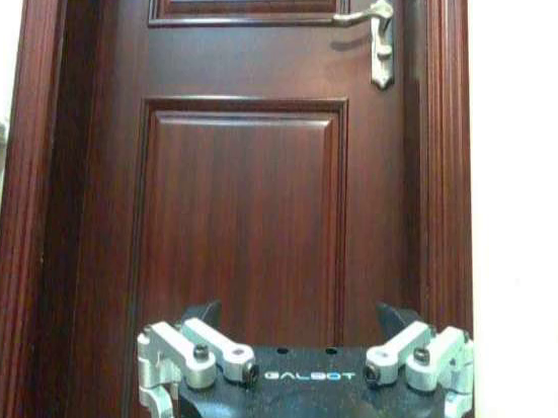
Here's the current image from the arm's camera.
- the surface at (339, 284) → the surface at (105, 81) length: 60 cm
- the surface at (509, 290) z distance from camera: 52 cm
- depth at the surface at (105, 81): 72 cm
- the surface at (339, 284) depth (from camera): 64 cm
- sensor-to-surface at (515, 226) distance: 53 cm
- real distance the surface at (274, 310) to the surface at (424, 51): 45 cm
